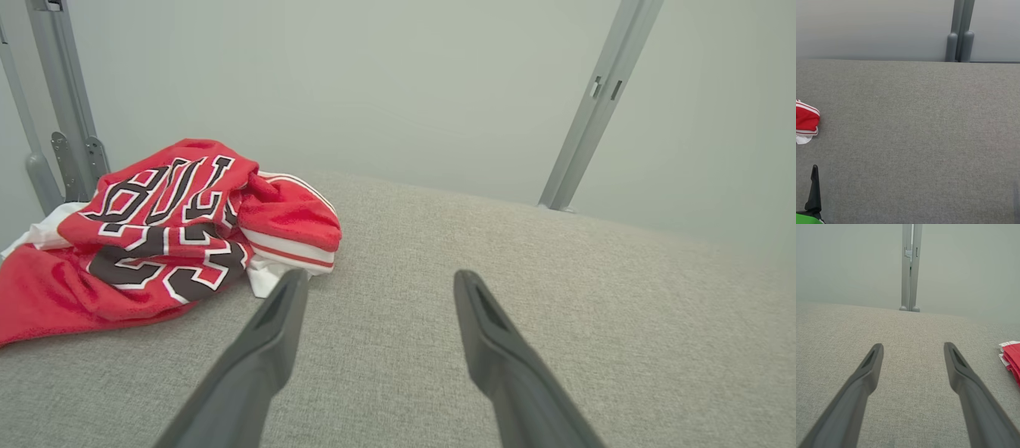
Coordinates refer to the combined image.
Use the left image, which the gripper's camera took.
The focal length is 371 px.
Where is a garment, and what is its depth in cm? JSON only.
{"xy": [165, 235], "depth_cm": 20.7}
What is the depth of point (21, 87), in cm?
53.5
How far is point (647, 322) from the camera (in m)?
0.27
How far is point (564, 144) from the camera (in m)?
0.68
